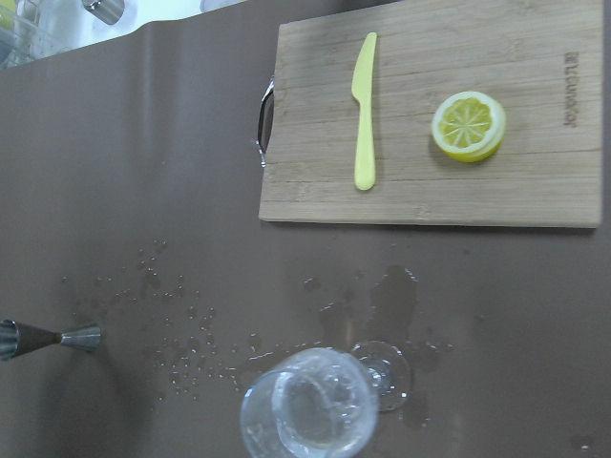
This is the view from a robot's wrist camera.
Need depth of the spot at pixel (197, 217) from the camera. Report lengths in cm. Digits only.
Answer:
56.3
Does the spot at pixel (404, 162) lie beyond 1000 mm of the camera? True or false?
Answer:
false
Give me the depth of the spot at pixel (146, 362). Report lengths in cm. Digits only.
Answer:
55.9
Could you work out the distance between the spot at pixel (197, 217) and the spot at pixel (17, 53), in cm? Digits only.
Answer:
59.6
